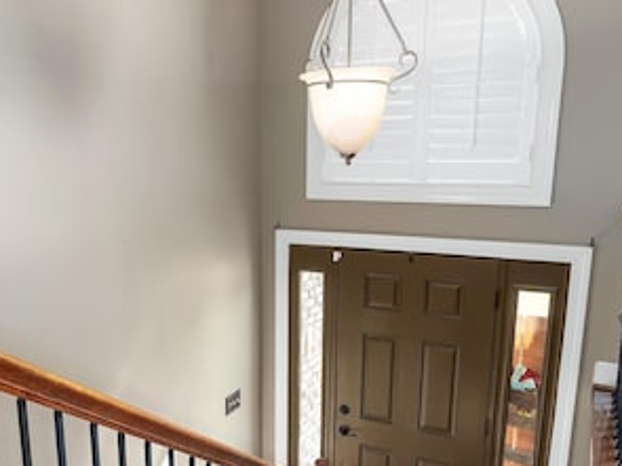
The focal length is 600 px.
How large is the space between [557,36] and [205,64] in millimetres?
1886

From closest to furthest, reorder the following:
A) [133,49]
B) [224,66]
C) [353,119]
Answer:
1. [353,119]
2. [133,49]
3. [224,66]

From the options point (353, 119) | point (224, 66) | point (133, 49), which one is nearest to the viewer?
point (353, 119)

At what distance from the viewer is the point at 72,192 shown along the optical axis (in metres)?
2.63

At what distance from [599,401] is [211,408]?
220 centimetres

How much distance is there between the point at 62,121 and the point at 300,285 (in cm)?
207

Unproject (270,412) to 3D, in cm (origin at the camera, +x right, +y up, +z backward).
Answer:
(-30, -132, -430)

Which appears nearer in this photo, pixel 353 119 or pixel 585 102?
pixel 353 119

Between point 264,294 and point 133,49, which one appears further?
point 264,294

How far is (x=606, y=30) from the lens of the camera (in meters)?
3.32

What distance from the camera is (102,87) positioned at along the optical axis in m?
2.80

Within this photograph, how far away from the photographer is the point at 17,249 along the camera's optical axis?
2353 mm

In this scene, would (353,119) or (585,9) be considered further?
(585,9)

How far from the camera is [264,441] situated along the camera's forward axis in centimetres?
436

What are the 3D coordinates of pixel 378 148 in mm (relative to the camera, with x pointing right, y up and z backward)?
(395, 494, -3818)

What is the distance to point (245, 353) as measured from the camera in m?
4.11

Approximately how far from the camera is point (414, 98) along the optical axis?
371 centimetres

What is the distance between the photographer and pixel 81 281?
2691mm

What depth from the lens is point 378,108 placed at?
7.36 ft

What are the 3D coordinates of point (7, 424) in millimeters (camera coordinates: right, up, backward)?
(-1235, -779, -2283)

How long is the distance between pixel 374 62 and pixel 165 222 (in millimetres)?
1622

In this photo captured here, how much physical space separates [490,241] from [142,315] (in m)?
2.02

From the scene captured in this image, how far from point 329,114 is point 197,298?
173cm
